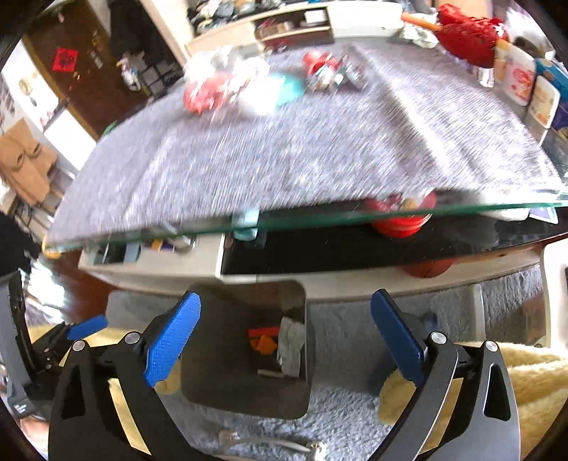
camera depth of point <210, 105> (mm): 258
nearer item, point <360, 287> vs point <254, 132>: point <254, 132>
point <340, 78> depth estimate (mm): 187
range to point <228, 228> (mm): 162
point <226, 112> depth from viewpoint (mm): 247
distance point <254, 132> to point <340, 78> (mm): 114
